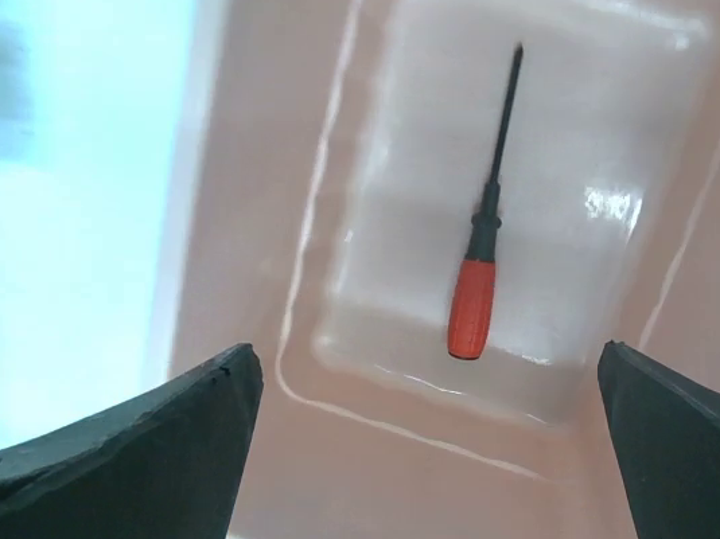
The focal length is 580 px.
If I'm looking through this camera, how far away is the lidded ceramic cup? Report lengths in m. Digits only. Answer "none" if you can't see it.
none
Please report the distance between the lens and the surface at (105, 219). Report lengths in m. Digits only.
0.380
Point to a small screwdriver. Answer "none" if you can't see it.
(477, 276)
